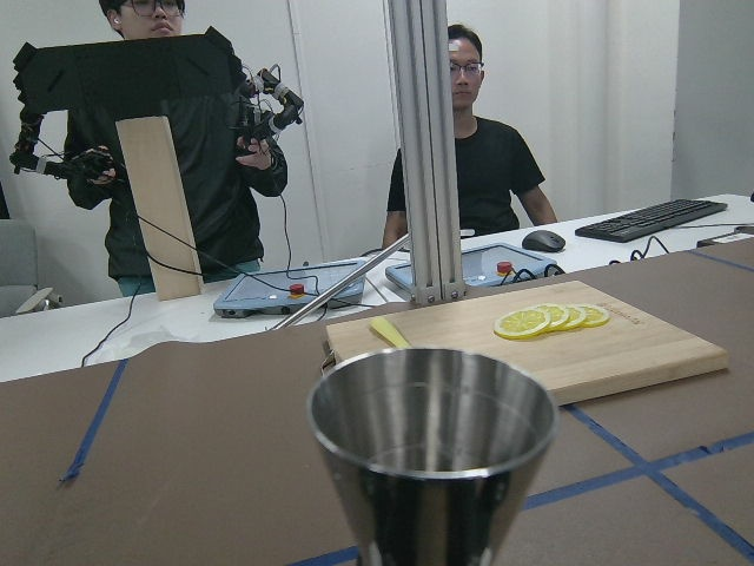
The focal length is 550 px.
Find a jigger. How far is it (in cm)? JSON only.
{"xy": [432, 435], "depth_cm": 15.9}
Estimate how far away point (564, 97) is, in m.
2.71
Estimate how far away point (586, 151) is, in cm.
266.0
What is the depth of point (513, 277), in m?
1.03
